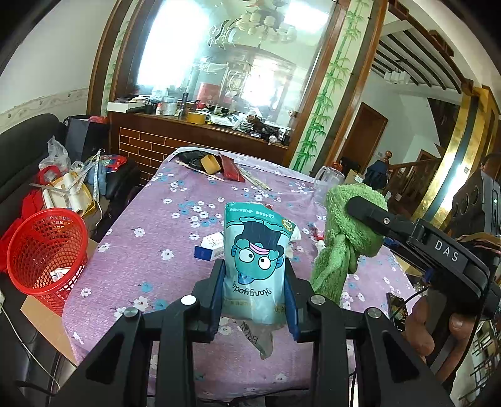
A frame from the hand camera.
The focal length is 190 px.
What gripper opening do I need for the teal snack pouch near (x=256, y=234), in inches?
1.3 inches

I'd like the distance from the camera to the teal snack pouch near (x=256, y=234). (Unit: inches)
4.4 inches

